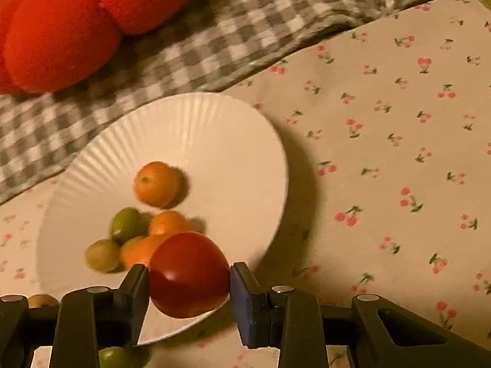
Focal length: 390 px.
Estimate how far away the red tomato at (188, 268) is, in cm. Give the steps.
True size: about 3.1 cm
Endpoints: (183, 233), (195, 315)
Size in pixels = sqrt((195 - 183)^2 + (315 - 233)^2) = 83 px
Distance from the camera = focal length * true size / size in pixels = 390 * 3.1 / 83 = 14.6 cm
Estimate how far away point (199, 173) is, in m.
0.31
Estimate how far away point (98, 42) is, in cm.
35.1
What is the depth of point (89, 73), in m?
0.38
